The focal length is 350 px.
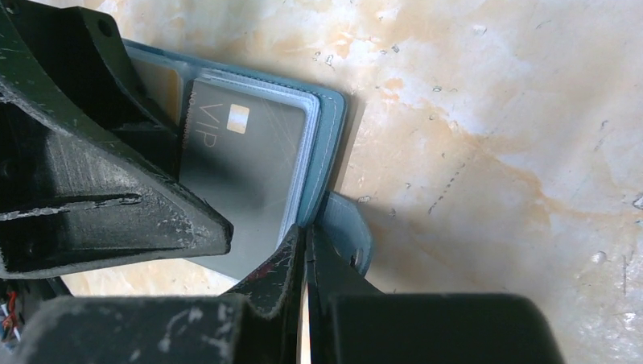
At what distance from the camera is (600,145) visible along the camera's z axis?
98mm

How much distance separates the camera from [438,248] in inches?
4.92

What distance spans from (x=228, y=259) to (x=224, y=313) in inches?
5.56

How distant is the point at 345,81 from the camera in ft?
0.460

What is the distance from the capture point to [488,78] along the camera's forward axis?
0.112 metres

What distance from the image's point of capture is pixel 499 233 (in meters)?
0.114

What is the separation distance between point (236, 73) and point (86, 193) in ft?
0.254

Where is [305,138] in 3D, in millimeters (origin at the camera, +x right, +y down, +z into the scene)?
(-6, -18, 139)

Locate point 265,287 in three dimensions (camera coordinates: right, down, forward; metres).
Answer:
(-0.013, 0.025, 0.080)

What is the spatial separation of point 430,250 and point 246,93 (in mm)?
99

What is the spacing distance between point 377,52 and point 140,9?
0.167 metres

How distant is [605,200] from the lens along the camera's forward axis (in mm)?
98

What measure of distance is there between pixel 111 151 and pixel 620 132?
0.156 m

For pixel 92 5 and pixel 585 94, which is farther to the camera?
pixel 92 5

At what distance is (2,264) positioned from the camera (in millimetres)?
119

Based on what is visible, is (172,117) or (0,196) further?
(172,117)

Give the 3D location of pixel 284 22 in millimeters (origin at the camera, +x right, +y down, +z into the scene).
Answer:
(-17, -71, 155)

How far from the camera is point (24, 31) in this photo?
0.138m

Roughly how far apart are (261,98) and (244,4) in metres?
0.055

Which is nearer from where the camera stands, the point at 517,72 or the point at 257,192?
the point at 517,72

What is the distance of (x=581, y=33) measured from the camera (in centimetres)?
9.9

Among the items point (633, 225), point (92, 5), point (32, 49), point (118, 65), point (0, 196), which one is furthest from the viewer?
point (92, 5)

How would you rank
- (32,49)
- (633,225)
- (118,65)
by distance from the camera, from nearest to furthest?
(633,225), (32,49), (118,65)
